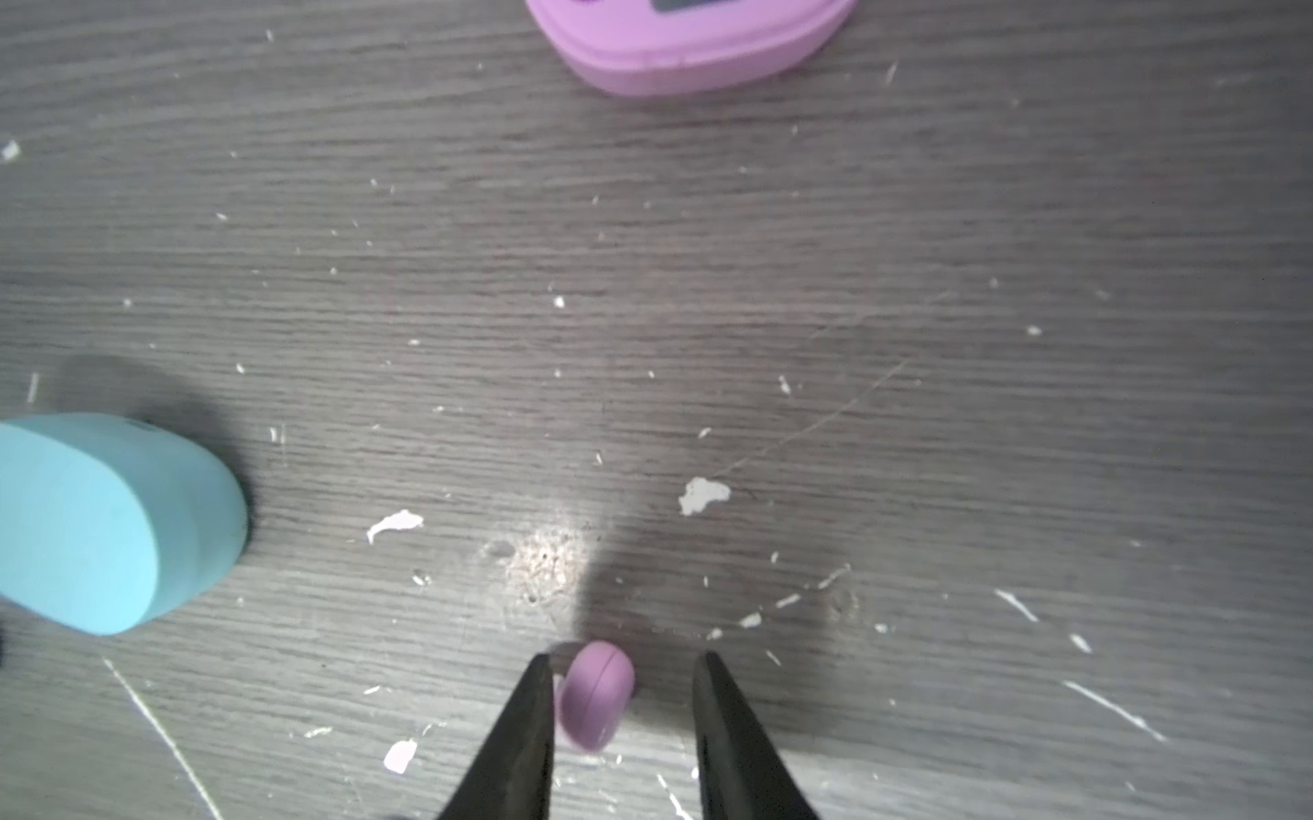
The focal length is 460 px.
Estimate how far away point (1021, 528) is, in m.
0.09
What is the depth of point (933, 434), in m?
0.09
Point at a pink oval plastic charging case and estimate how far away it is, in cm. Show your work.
Location: (640, 46)
Edge pixels: (555, 48), (818, 48)
Apparent size = 818 − 555 = 263 px
Physical size ≈ 4.5 cm
Depth = focal length × physical size / apparent size = 460 × 4.5 / 263 = 7.9 cm
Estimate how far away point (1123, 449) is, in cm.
8.5
